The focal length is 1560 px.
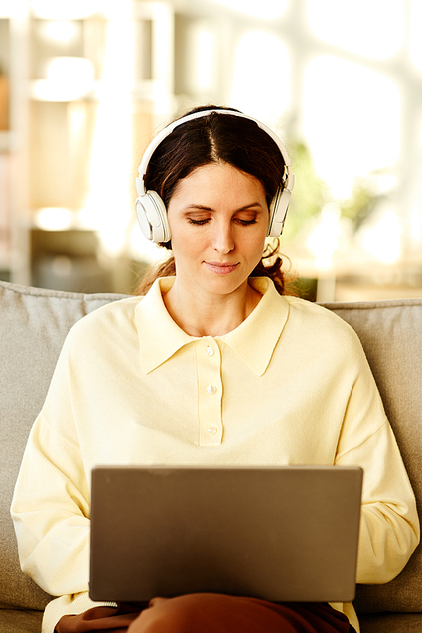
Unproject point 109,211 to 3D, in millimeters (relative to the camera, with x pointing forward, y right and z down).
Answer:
(6924, -451, -469)

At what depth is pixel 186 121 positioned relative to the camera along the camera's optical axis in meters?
2.45

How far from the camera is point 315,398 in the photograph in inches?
92.5

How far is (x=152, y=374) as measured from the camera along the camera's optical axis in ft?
7.83

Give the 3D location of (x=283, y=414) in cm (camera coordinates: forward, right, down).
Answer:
(231, 11, 15)

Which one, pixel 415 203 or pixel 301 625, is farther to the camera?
pixel 415 203

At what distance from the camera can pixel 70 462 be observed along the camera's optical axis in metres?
2.38

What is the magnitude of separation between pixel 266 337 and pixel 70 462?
0.36 m

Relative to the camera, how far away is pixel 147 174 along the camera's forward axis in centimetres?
256

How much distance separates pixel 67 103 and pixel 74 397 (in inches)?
189

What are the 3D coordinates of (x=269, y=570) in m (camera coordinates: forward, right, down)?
(1.79, 0.07, 0.29)

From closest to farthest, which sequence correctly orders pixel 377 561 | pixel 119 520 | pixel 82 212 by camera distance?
pixel 119 520 → pixel 377 561 → pixel 82 212

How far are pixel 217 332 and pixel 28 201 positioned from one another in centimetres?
432

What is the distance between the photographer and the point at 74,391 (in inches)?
94.8

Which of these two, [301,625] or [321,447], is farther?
[321,447]

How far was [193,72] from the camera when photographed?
7.21 meters

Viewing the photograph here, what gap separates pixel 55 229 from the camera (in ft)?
22.7

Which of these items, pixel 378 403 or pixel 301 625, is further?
pixel 378 403

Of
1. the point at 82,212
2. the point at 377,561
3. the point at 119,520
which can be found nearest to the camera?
the point at 119,520

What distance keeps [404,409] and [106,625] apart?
0.80 meters

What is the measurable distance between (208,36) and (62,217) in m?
1.10

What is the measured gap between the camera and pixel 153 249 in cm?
697

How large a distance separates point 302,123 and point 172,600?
5705 millimetres
